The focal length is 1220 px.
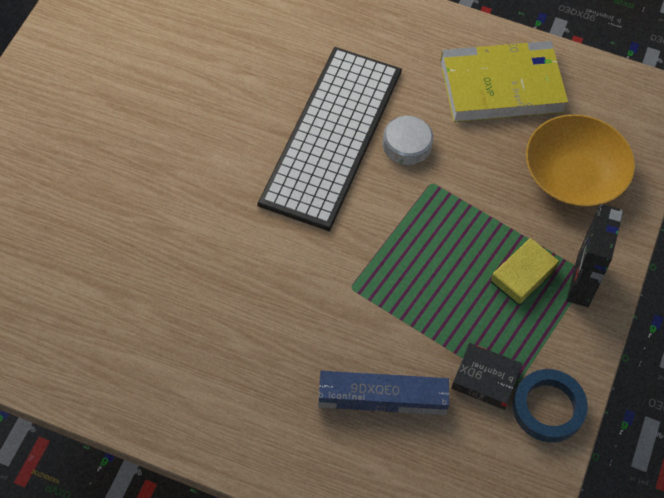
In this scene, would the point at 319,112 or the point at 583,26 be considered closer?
the point at 319,112

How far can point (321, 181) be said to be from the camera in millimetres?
2049

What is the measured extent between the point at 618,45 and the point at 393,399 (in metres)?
1.75

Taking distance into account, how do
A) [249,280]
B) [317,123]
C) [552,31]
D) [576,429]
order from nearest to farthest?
[576,429]
[249,280]
[317,123]
[552,31]

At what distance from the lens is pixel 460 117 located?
212.7 centimetres

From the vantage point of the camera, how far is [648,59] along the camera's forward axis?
3.23m

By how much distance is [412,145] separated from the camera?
206.5 centimetres

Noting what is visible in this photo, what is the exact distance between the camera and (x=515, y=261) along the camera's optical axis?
77.42 inches

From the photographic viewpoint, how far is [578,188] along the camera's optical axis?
6.795ft

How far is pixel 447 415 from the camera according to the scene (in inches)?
73.43

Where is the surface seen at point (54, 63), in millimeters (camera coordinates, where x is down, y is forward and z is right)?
(-331, 2168, -495)

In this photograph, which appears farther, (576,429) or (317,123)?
(317,123)

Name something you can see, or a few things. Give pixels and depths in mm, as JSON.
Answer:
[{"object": "box", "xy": [594, 255], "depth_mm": 1828}, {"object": "bowl", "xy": [580, 160], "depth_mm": 2100}]

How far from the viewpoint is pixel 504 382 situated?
1.87 m

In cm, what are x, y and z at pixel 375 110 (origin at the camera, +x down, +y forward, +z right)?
(-24.1, 212.1, 7.6)

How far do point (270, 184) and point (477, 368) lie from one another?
0.47 meters

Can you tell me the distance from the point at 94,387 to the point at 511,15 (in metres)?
1.86

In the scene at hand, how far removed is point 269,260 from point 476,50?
0.55 m
